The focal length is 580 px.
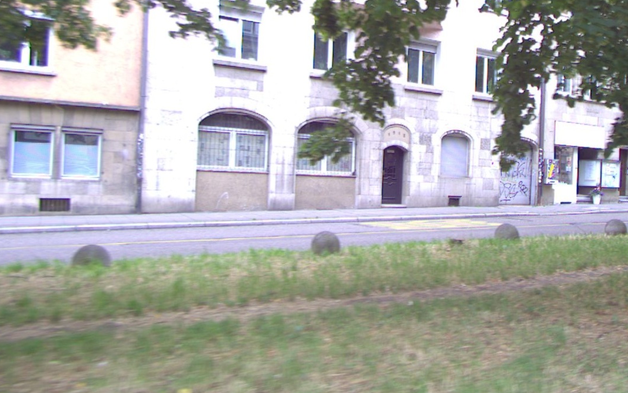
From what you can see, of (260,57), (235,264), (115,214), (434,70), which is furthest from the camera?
(434,70)

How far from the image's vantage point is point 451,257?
803 cm

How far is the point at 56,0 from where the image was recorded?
6231 millimetres

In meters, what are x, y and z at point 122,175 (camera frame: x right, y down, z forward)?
(-5.39, -0.58, 17.26)

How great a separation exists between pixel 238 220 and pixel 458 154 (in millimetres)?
10309

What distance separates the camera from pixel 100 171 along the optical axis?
56.0 ft

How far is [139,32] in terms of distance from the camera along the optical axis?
17.2 m

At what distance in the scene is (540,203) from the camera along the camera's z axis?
22.5m

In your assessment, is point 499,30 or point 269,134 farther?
point 269,134

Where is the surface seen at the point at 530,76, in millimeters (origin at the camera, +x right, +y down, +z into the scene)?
(2904, -1547, 7449)

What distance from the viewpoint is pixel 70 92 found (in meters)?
16.6

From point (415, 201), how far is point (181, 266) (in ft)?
48.6

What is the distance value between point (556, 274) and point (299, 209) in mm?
11303

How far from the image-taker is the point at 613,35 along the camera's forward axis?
5471mm

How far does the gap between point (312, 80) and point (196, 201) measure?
17.6ft

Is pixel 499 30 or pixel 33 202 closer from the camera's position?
pixel 499 30

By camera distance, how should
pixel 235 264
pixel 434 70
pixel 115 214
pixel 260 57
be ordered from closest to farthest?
pixel 235 264 → pixel 115 214 → pixel 260 57 → pixel 434 70

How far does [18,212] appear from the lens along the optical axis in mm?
16092

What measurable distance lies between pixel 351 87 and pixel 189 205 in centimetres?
1189

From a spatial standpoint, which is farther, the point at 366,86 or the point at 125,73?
the point at 125,73

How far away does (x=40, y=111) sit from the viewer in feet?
53.8

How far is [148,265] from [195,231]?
5.30 m

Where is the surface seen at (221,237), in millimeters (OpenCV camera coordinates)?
(-1828, 777, 12059)
